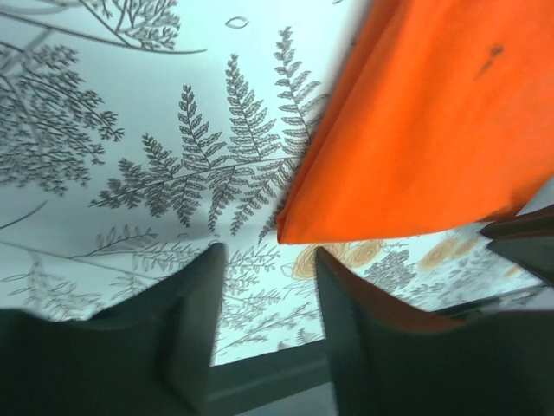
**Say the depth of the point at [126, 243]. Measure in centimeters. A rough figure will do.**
14 centimeters

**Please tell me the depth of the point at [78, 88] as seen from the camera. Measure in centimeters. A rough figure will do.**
9 centimeters

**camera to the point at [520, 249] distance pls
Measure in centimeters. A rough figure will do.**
25 centimeters

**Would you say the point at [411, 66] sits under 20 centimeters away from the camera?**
Yes

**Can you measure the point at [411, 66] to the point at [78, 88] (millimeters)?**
111 millimeters

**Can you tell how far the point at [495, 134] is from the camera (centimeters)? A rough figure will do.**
18 centimeters

